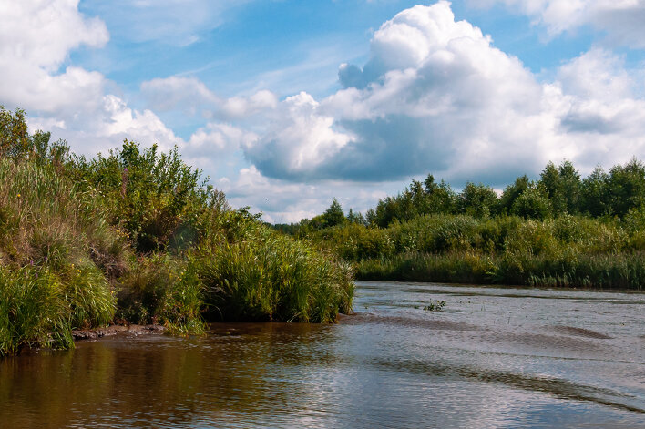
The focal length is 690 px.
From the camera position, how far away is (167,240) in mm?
16282

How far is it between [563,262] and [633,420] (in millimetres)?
26664

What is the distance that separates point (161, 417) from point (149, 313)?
622 cm

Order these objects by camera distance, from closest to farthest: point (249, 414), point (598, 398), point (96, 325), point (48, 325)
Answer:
point (249, 414) → point (598, 398) → point (48, 325) → point (96, 325)

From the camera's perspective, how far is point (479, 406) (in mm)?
6370

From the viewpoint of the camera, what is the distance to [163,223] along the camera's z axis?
54.1 feet

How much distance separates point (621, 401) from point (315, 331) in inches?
225

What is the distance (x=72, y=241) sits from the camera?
435 inches

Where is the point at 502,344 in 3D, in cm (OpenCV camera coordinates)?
(272, 200, 1095)

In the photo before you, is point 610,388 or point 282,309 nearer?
point 610,388

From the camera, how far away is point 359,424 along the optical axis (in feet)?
18.1

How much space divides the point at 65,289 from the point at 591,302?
15.1 m

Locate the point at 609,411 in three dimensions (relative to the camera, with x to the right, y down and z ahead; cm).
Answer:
(249, 173, 641)

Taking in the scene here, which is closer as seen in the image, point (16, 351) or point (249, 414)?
point (249, 414)

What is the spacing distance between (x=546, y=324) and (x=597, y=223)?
31.5 m

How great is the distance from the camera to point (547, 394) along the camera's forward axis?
7064 millimetres

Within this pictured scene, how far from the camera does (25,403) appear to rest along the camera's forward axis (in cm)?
561

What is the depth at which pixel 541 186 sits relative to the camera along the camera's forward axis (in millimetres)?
66584

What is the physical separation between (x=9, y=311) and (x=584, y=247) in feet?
103

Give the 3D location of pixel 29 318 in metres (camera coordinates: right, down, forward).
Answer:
(-3.66, 1.30, 8.25)

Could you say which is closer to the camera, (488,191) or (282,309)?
(282,309)

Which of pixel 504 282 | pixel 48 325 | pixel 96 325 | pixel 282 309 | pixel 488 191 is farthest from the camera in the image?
pixel 488 191

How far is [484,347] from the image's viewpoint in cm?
1060
